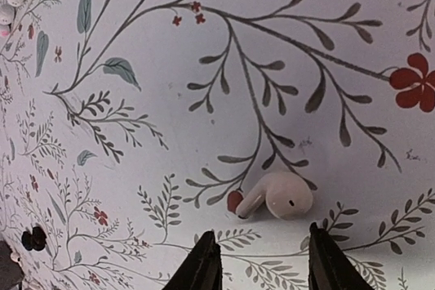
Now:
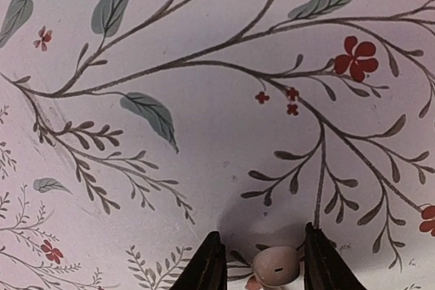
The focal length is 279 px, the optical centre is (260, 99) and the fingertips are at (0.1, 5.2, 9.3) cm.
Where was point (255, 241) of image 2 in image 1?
[216, 153]
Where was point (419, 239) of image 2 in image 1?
[406, 119]
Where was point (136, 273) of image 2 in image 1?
[150, 213]
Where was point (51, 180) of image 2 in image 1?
[84, 152]
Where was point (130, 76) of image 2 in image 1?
[104, 49]
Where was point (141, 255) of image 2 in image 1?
[147, 193]
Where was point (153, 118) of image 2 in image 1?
[121, 71]
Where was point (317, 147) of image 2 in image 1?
[230, 41]
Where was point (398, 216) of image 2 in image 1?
[356, 92]
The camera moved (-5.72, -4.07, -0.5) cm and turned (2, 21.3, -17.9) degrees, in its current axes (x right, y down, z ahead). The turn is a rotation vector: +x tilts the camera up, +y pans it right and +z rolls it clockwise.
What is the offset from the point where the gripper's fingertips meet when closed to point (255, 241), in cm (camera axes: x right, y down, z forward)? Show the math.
Same point in image 1: (216, 153)
Lens distortion: large, but it mostly cancels out here
With the camera's turn undone = (216, 153) rotated by (-2, -21.3, 17.9) degrees = (78, 136)
Shift in x = 78 - 255 = -177 px
Pixels from centre = 78 - 260 = -182 px
Depth = (focal length * move right - pixels from centre * move ahead) / shift = (279 * (-5.72) - (-182) * (-0.5)) / (-177) = (-1595.88 - 91) / (-177) = -1686.88 / (-177) = 9.5 cm
Right of the camera: about -0.2 cm
Down from the camera: about 5.3 cm
From the fingertips = (right, down, depth) - fingertips = (-0.2, 5.3, 9.5) - (0.1, 5.2, 9.3) = (-0.3, 0.1, 0.2) cm
Between the fingers? yes
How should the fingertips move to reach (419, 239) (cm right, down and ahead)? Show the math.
Same point in image 1: (406, 119)
Lens distortion: too large to triangulate
Depth: about 9.4 cm
Right of the camera: about 6.7 cm
Down from the camera: about 5.9 cm
From the fingertips = (right, down, depth) - fingertips = (6.7, 5.9, 9.4) - (0.1, 5.2, 9.3) = (6.6, 0.7, 0.1) cm
Between the fingers? no
